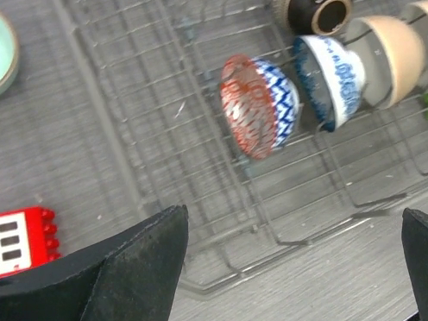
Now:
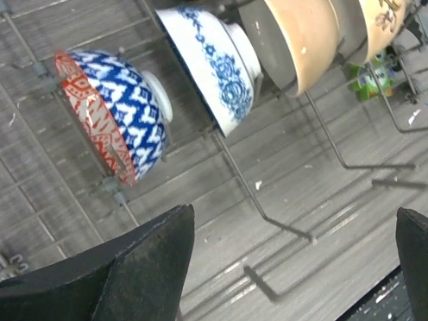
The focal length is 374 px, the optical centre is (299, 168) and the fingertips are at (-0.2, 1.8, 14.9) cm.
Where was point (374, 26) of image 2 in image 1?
out of view
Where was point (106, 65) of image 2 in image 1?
[265, 64]
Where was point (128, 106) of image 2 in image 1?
[278, 90]
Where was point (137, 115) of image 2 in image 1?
[283, 97]
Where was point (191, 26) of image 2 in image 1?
[323, 43]
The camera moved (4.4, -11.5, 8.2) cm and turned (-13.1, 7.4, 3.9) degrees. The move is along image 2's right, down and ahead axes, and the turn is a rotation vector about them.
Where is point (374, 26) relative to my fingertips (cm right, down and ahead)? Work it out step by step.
Same point in image 1: out of view, so can't triangulate
Depth ~ 32.9 cm
Right of the camera = (x - centre x) * depth / focal length = (374 - 299) * 32.9 / 374 = 6.6 cm
Down from the camera = (y - centre y) * depth / focal length = (26 - 168) * 32.9 / 374 = -12.5 cm
From the fingertips = (right, down, depth) - fingertips = (6.6, -12.5, 32.9) - (-0.2, 1.8, 14.9) = (6.8, -14.3, 18.0) cm
Between the fingers? no
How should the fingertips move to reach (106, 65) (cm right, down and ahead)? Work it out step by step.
Same point in image 1: (265, 64)
Lens distortion: small
Without the rotation = (265, 64) rotated by (13.1, -7.4, -3.9) degrees = (198, -35)
Parallax in y = -35 - 65 = -100 px
Pixels from centre = -35 - 168 = -203 px
Depth = (focal length * move down - pixels from centre * move ahead) / parallax = (374 * (-11.5) - (-203) * 8.2) / (-100) = (-4301 - (-1664.6)) / (-100) = -2636.4 / (-100) = 26.4 cm
Right of the camera ~ -13.8 cm
Down from the camera ~ -7.3 cm
From the fingertips = (right, down, depth) - fingertips = (-13.8, -7.3, 26.4) - (-0.2, 1.8, 14.9) = (-13.6, -9.1, 11.5) cm
Between the fingers? no
